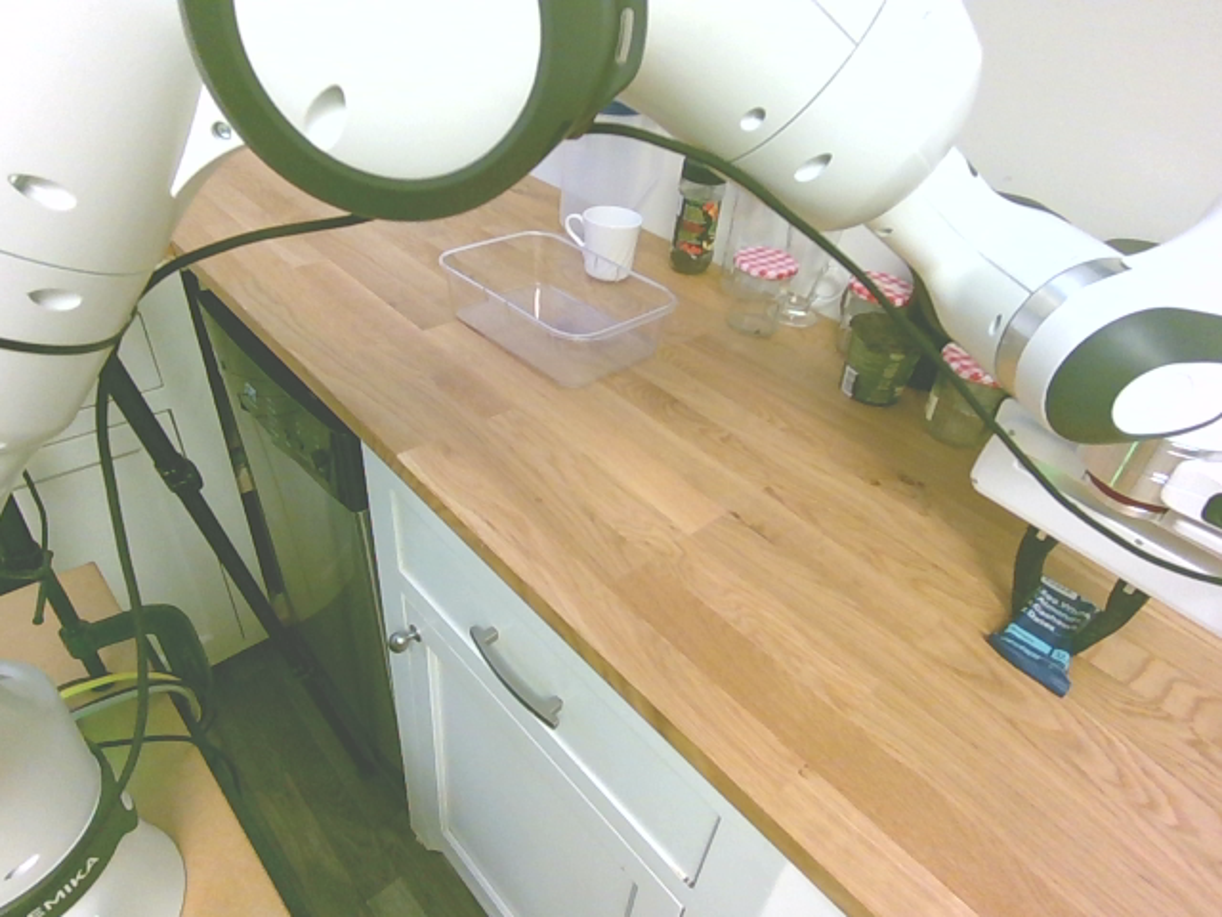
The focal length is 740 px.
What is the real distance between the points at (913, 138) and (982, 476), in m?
0.380
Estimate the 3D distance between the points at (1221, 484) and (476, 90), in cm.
47.2
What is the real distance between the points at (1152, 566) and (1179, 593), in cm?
2.1
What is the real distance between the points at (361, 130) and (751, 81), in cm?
13.9
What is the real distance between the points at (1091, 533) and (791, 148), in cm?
40.4
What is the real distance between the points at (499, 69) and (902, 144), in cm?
16.3
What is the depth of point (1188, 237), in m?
0.385
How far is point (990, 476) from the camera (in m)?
0.572
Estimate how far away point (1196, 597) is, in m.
0.476
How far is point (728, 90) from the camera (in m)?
0.255
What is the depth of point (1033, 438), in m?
0.532
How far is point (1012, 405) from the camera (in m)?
0.553
